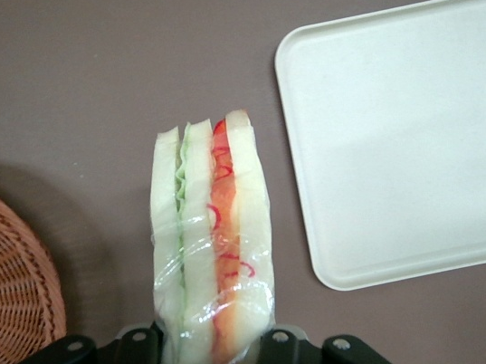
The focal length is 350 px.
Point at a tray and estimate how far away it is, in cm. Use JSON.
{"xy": [405, 137], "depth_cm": 35.5}
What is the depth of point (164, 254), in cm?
13.4
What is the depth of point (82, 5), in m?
0.344
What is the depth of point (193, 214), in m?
0.141
